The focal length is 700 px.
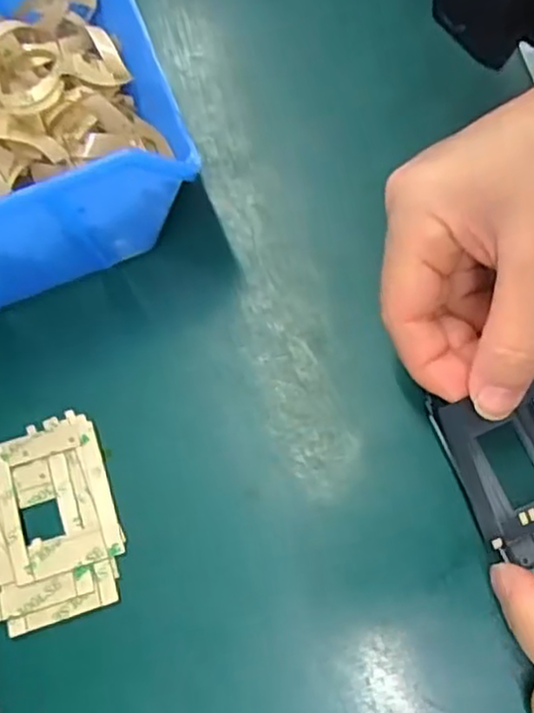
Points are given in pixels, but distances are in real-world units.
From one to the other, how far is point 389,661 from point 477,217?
15.0cm

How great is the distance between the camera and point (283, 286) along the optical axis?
0.928ft

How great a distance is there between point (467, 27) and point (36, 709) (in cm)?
27.4

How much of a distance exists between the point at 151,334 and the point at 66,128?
77 millimetres

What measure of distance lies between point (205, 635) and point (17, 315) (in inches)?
5.76

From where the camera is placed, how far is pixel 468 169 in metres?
0.209

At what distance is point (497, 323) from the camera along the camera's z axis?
213mm

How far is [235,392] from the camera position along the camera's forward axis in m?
0.270

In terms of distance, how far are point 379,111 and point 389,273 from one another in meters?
0.119

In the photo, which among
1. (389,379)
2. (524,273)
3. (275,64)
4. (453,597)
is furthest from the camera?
(275,64)

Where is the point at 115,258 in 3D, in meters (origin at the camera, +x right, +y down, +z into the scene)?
(-0.058, -0.037, 0.289)

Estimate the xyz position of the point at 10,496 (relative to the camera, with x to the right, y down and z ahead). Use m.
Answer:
(-0.093, 0.052, 0.264)

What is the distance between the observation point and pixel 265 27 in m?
0.335

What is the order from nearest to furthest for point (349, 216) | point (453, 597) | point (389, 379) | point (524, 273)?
point (524, 273), point (453, 597), point (389, 379), point (349, 216)

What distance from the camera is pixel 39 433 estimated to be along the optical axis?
27.1 centimetres

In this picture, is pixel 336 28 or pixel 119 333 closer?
pixel 119 333

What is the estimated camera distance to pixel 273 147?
309 mm

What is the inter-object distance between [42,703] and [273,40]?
287 mm

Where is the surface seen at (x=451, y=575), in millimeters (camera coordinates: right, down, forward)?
(67, 79, 238)

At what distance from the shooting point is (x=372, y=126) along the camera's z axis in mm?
312

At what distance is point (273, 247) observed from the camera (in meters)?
0.290

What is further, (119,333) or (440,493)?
(119,333)

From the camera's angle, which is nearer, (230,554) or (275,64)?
(230,554)
